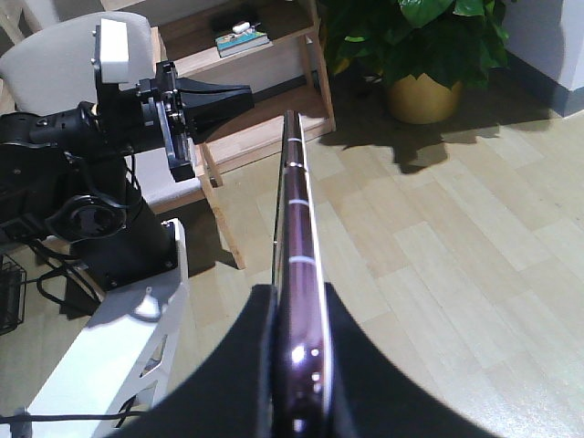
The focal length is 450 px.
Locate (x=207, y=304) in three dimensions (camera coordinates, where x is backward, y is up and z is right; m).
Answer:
(-1.436, -0.314, -0.265)

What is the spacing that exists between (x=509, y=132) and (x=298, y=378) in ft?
5.855

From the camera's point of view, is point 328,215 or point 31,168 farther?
point 328,215

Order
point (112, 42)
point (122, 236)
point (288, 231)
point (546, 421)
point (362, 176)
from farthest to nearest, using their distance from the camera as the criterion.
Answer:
1. point (362, 176)
2. point (546, 421)
3. point (122, 236)
4. point (112, 42)
5. point (288, 231)

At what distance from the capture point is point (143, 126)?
408 millimetres

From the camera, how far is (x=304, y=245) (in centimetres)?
10.6

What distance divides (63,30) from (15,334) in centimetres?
102.1

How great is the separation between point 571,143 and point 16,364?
196.2 cm

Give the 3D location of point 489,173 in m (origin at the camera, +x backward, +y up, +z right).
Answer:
(-1.542, 0.107, 0.672)

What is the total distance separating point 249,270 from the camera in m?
1.489

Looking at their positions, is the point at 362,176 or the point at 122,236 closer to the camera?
the point at 122,236

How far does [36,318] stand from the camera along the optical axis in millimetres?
1569

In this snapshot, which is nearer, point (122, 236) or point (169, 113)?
point (169, 113)

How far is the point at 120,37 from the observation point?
383mm

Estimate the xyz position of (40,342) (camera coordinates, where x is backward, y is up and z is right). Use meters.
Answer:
(-1.483, -0.447, -0.814)

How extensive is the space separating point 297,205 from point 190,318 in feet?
4.541

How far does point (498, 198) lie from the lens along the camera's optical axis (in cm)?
145.9

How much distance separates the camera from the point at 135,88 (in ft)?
1.346

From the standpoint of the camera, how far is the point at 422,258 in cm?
136.5

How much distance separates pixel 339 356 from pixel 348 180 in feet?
5.261

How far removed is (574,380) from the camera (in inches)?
41.98

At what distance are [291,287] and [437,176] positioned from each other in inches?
61.83

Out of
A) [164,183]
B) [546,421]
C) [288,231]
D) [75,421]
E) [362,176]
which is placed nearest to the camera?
[288,231]
